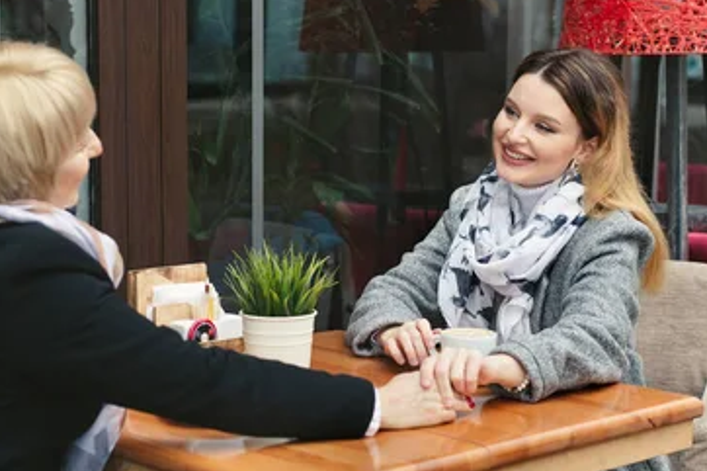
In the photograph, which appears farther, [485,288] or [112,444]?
[485,288]

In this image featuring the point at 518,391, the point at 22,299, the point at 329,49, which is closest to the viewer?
the point at 22,299

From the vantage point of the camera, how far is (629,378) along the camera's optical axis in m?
2.21

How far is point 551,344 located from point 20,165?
0.81 metres

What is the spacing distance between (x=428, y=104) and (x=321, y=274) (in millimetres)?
497

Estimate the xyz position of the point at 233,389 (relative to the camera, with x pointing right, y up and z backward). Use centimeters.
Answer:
(-14, -18, -162)

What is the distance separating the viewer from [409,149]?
3.13m

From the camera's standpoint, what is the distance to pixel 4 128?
1549mm

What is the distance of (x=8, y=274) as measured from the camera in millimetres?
1513

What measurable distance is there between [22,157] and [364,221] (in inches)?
61.1

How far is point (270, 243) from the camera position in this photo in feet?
9.28

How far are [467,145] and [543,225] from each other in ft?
3.51

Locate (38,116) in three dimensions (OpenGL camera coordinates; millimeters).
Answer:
(-358, 135, -1558)

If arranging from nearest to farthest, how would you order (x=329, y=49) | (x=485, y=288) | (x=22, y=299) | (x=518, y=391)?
1. (x=22, y=299)
2. (x=518, y=391)
3. (x=485, y=288)
4. (x=329, y=49)

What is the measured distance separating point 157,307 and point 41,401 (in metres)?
0.50

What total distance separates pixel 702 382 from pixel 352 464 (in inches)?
45.7

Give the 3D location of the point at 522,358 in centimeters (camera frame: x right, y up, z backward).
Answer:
(24, -17, -193)

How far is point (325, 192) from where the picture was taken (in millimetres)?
2936

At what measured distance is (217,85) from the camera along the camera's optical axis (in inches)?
104

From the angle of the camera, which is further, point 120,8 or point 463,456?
point 120,8

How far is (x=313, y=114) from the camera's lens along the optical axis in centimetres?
288

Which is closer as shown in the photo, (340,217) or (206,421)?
(206,421)

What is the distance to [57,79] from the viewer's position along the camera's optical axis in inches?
62.7
